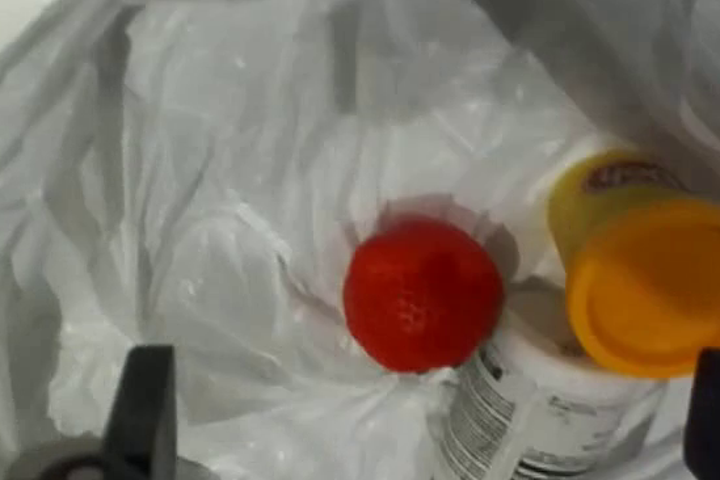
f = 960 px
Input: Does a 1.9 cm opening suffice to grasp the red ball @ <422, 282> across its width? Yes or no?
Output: No
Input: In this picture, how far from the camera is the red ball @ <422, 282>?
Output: 26.6 cm
